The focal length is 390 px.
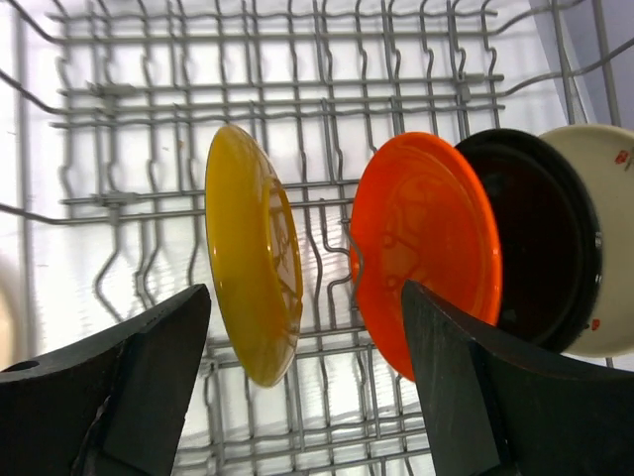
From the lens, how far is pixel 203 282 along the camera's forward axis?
0.296 m

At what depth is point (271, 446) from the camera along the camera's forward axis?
29.1 centimetres

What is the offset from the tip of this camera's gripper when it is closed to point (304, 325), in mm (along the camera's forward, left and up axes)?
(153, 6, -46)

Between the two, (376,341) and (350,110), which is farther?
(350,110)

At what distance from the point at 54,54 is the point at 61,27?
22 millimetres

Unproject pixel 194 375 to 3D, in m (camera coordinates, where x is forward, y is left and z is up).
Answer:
(0.128, 0.041, -0.044)

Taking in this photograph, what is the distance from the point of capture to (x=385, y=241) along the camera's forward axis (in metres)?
0.267

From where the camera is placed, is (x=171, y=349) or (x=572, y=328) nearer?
(x=171, y=349)

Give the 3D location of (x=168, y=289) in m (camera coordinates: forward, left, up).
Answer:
(0.292, 0.112, -0.036)

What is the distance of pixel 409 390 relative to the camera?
0.308m

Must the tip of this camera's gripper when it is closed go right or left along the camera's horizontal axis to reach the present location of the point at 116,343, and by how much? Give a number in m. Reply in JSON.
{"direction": "left", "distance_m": 0.040}

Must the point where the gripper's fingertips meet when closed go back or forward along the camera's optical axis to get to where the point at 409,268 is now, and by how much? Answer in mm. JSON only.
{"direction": "forward", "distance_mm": 99}

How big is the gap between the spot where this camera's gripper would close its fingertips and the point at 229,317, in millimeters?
33

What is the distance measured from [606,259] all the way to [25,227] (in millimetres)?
394

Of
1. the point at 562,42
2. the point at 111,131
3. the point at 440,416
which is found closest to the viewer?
the point at 440,416

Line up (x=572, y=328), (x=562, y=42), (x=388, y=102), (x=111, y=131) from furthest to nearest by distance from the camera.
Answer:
1. (x=562, y=42)
2. (x=388, y=102)
3. (x=111, y=131)
4. (x=572, y=328)

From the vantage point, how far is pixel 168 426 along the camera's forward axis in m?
0.109

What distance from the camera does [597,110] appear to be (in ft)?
1.203

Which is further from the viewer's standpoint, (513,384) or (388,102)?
(388,102)

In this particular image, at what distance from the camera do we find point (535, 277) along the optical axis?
0.212m

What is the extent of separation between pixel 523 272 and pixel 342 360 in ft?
0.490

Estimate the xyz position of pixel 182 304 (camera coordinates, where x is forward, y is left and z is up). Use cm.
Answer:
(12.0, 4.2, -2.0)

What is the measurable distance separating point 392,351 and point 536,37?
31.5 centimetres

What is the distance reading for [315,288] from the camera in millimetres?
307

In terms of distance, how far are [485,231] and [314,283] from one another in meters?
0.155

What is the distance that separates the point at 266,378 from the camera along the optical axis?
177 millimetres

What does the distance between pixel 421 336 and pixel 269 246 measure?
7.2 centimetres
